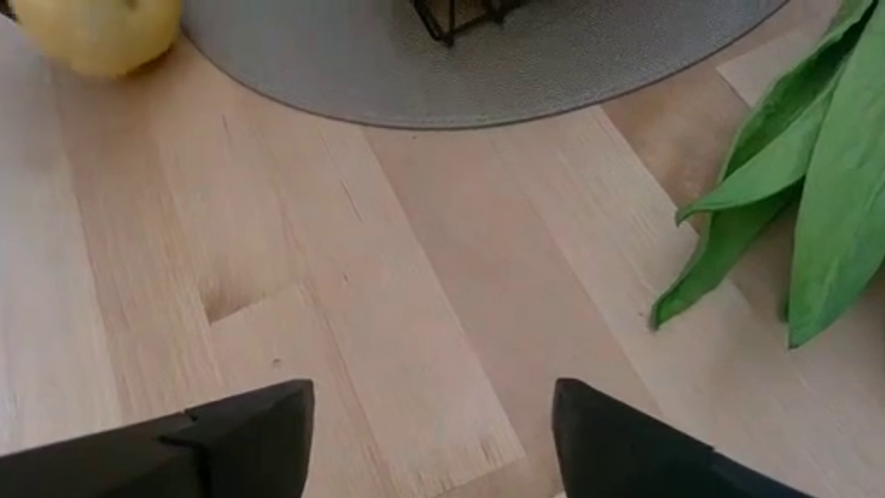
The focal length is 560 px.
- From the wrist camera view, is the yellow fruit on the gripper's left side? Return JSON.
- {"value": true}
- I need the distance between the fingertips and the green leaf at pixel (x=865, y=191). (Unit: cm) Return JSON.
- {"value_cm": 15.5}
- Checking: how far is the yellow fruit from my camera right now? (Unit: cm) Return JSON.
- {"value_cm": 26.4}
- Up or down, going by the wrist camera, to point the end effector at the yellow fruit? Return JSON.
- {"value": "up"}
